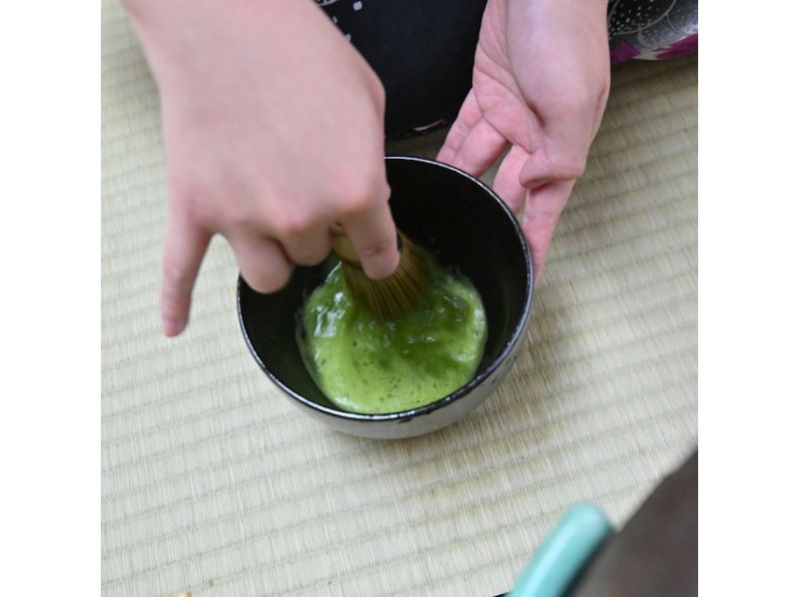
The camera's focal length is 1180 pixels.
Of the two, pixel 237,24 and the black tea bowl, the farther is the black tea bowl.
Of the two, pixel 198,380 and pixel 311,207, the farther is pixel 198,380.
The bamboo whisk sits 49 cm from the camera.
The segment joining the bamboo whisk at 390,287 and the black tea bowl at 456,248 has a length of 4 cm.
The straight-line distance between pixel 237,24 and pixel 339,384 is 17 cm.
